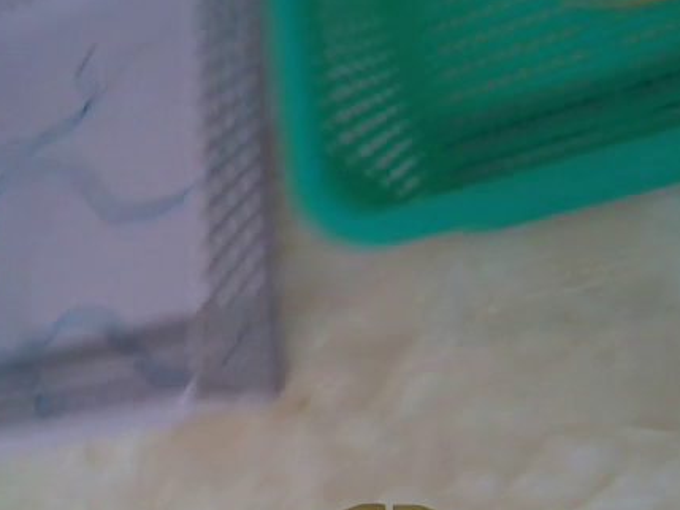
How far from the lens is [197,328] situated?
25.5 cm

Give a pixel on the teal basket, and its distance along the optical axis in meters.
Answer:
(546, 186), 0.192 meters

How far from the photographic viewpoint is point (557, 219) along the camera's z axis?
0.963 feet

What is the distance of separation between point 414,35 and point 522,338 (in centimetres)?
17.6

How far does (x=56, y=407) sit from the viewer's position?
1.222ft

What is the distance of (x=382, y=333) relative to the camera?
0.310 m

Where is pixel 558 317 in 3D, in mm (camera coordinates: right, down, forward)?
(101, 29, 279)

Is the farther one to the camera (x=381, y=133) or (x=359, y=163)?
(x=381, y=133)

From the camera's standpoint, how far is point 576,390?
0.874 feet

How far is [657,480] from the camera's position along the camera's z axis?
0.796 ft

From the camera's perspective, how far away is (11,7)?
1.560ft

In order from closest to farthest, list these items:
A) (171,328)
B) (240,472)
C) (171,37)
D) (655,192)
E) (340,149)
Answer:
(340,149), (655,192), (240,472), (171,328), (171,37)

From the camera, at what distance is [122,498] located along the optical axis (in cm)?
33.9

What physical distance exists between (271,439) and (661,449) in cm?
18.4

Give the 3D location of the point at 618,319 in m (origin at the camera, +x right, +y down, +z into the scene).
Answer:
(0.125, 0.029, 0.269)

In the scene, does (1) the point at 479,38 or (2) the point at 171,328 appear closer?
(1) the point at 479,38

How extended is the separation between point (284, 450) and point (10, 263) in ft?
0.774

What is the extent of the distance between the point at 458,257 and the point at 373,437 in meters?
0.098
